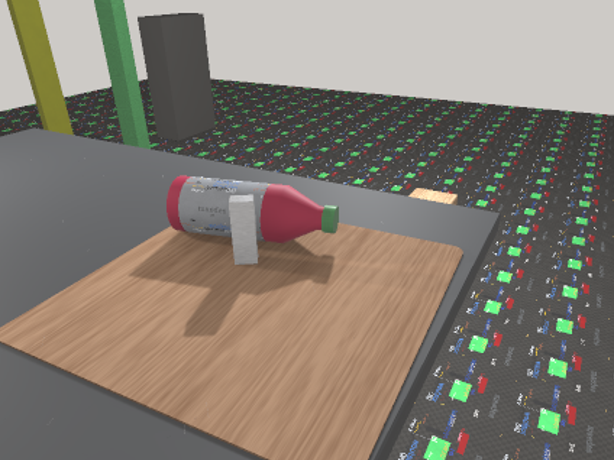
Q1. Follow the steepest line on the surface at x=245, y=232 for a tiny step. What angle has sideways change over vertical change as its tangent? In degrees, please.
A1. 0°

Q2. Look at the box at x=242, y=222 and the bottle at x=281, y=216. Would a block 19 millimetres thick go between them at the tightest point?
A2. no

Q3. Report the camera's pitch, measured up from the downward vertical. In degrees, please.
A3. 64°

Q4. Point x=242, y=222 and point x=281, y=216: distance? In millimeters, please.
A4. 46 millimetres

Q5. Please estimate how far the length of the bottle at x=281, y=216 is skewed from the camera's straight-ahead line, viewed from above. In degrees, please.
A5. 74°

